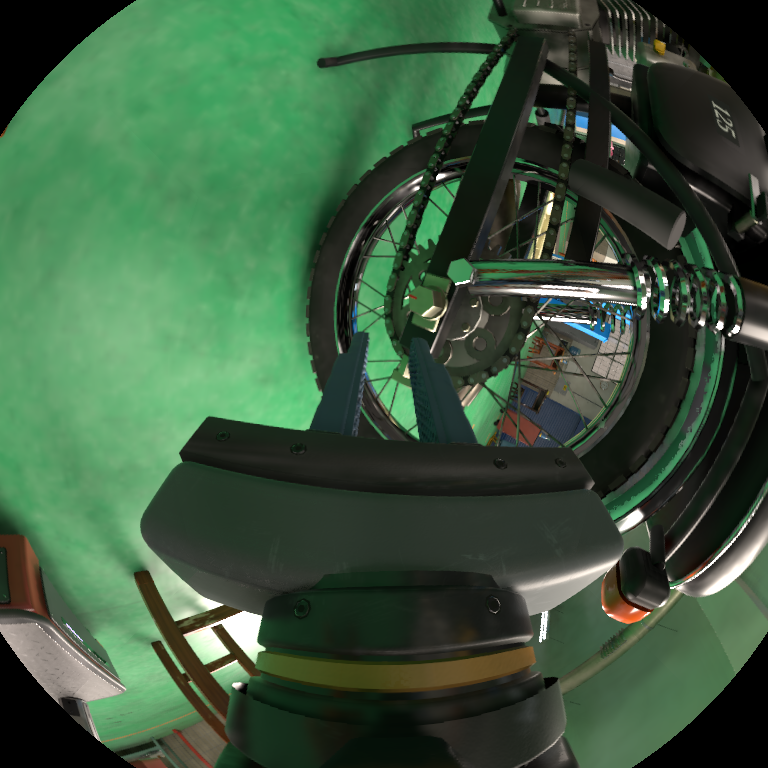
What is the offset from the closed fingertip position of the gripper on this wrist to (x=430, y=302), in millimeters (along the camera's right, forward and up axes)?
(34, 6, 39)

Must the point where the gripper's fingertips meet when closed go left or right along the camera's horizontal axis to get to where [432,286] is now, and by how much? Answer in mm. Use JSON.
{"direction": "right", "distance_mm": 39}

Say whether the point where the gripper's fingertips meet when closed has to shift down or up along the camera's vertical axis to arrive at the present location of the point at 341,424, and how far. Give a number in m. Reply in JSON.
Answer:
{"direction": "down", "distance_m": 0.041}

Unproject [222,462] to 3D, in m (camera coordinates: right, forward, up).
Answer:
(-0.043, 0.062, -0.021)

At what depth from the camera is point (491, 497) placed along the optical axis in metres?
0.063

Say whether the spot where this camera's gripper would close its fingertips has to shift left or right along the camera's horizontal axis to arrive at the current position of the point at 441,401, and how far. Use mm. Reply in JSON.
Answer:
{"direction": "right", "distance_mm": 22}

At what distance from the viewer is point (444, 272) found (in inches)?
8.92

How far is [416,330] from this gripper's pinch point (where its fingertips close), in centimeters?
5.6

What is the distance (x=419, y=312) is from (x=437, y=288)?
0.098 feet

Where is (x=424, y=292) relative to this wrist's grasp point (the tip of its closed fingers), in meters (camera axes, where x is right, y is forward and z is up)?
(0.029, 0.007, 0.048)

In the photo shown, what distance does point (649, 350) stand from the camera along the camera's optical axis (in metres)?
0.194

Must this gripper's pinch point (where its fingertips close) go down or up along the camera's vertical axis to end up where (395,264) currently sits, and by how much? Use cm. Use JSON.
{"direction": "up", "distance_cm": 11.1}

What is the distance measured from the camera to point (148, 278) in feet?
0.813

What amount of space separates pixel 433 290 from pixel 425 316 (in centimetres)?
2.3

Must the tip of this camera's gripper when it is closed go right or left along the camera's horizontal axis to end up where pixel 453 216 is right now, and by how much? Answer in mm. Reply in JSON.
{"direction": "right", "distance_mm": 59}

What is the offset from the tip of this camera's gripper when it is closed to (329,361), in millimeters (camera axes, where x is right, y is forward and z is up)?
(-93, 240, 11)

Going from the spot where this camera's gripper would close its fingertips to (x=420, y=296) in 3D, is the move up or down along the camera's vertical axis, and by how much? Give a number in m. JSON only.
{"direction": "up", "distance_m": 0.045}

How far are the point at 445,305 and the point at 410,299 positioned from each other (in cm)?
3.0

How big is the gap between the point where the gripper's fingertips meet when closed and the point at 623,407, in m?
0.265

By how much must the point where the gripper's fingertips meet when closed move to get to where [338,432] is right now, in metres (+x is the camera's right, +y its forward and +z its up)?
(-0.020, -0.112, -0.043)
